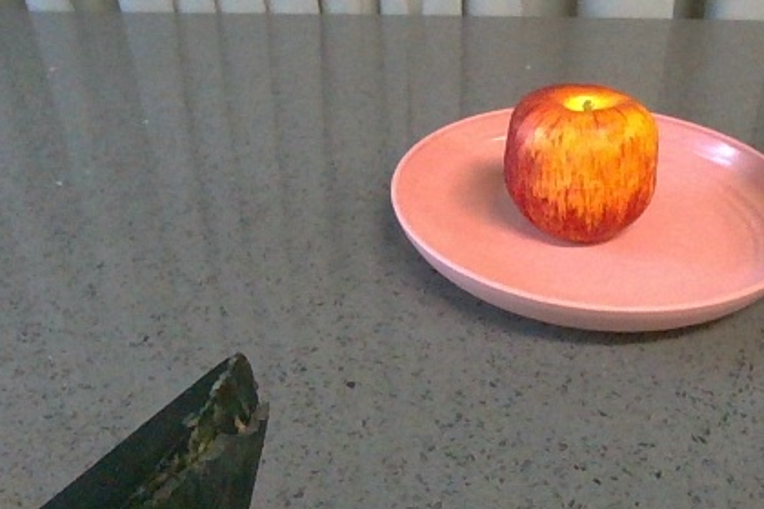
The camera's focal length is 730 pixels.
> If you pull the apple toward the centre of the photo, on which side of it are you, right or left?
left
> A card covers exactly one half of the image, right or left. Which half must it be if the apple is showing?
left
